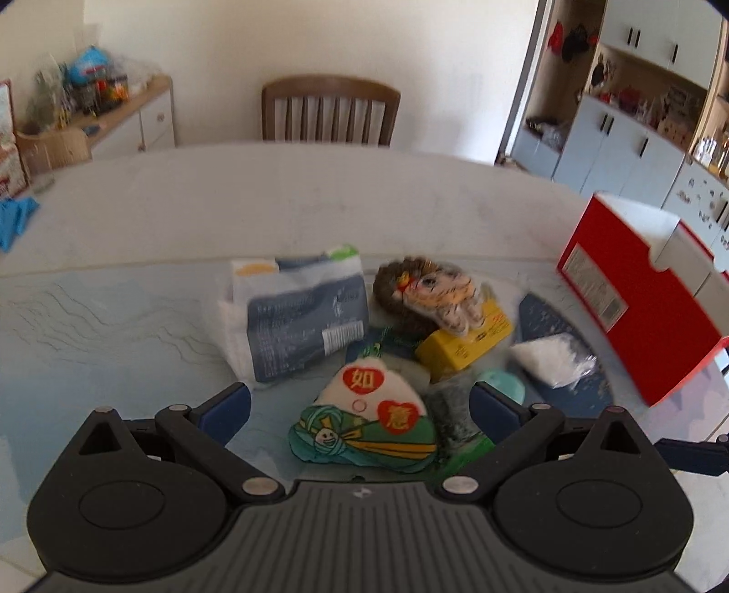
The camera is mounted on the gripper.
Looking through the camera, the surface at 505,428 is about 10 cm away.
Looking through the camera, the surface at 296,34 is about 82 cm away.
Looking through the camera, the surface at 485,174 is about 53 cm away.
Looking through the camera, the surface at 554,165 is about 225 cm away.
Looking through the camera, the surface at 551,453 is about 8 cm away.
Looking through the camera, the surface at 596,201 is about 29 cm away.
